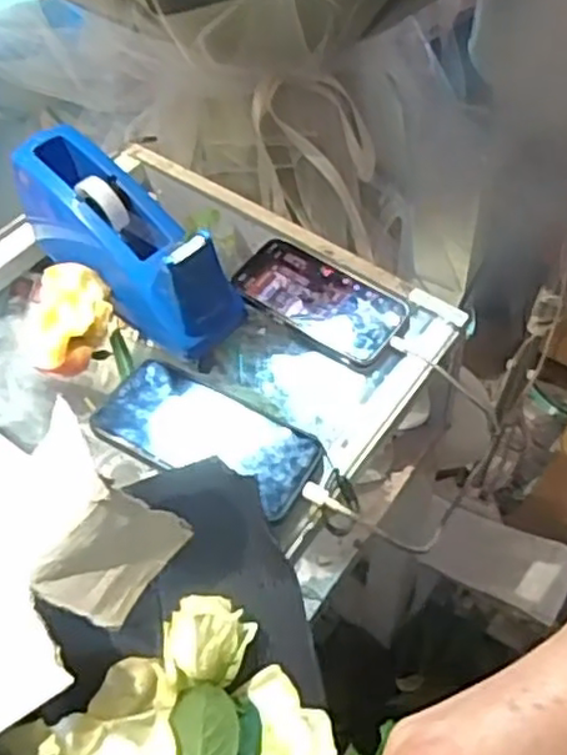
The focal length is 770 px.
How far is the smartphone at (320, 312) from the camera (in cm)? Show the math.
Edge pixels: (246, 260), (399, 336)
True size parallel to the image plane ≈ 14.5 cm
Apparent size = √((399 − 246)² + (336 − 260)²) = 171 px
Depth = focal length × true size ÷ apparent size = 770 × 14.5 ÷ 171 = 65.3 cm
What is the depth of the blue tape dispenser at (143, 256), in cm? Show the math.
Edge pixels: (14, 150), (235, 330)
True size parallel to the image plane ≈ 23.2 cm
Apparent size = √((235 − 14)² + (330 − 150)²) = 285 px
Depth = focal length × true size ÷ apparent size = 770 × 23.2 ÷ 285 = 62.7 cm
